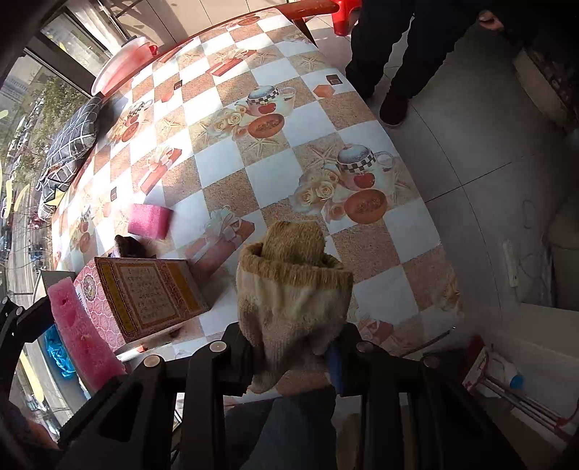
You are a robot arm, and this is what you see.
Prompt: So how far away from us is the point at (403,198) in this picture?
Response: About 24.5 centimeters

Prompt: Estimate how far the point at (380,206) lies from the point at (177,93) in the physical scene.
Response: About 40.9 centimeters

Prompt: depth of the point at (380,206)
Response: About 24.8 centimeters

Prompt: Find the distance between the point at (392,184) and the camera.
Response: About 24.8 centimeters

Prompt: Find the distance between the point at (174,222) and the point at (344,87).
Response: About 32.1 centimeters

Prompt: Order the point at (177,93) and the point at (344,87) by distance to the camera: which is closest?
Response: The point at (344,87)

